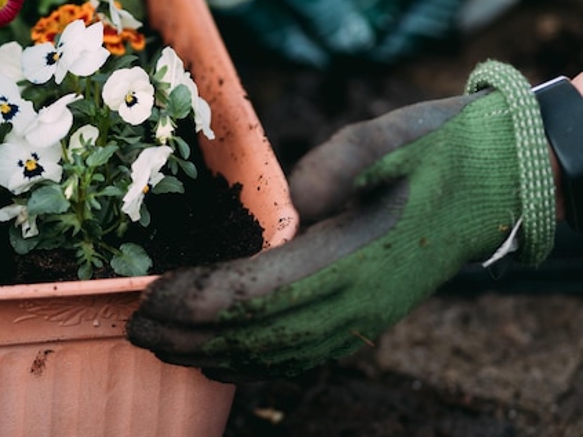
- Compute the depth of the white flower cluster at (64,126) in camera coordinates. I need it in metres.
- 0.725 m
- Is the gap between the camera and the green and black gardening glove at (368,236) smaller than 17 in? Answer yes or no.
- no
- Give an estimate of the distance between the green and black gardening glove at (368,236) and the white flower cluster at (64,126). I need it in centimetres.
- 14.9 cm
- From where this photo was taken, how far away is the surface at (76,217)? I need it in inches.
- 29.0 in
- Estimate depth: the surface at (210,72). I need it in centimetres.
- 83.7 cm
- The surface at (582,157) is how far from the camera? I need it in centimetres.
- 72.6 cm
